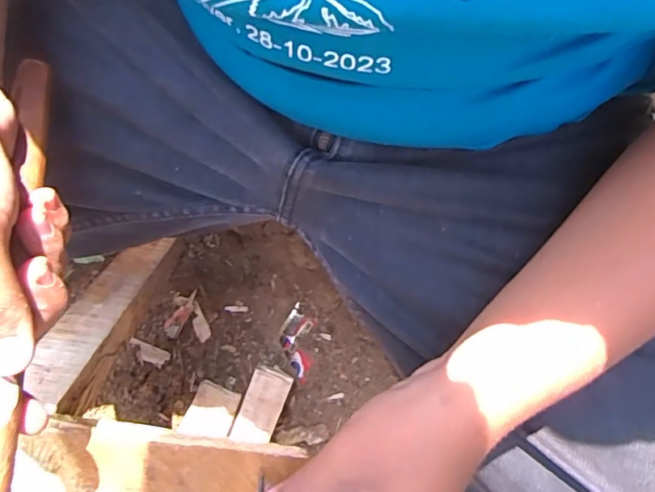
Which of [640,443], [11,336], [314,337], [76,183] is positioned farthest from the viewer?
[314,337]

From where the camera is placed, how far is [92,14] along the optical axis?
30.5cm

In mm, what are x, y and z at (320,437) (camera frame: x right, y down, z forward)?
(-7, 194, 533)

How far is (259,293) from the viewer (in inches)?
22.35

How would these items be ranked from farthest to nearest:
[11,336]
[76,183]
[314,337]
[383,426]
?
[314,337] > [76,183] > [383,426] > [11,336]

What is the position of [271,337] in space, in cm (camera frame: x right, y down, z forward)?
(-6.0, 9.7, 56.2)

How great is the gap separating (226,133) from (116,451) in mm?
194

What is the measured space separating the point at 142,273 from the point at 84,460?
0.590 feet

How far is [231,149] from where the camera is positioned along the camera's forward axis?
1.046 feet

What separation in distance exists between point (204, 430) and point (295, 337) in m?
0.129

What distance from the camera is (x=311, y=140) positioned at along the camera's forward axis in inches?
12.42

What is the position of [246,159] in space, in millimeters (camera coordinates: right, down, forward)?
(-50, -53, 322)

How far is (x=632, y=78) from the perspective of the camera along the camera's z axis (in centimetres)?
29.8

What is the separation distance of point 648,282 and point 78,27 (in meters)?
0.322

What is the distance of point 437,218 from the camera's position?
1.017ft

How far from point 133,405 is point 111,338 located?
0.651 ft

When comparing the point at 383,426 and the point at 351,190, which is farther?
the point at 351,190

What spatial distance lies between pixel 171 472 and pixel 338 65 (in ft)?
0.809

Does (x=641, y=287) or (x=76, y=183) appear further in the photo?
(x=76, y=183)

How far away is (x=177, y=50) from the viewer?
305 millimetres

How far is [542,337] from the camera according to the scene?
0.789 ft

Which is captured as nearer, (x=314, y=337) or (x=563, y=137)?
(x=563, y=137)

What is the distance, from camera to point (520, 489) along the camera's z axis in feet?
1.013
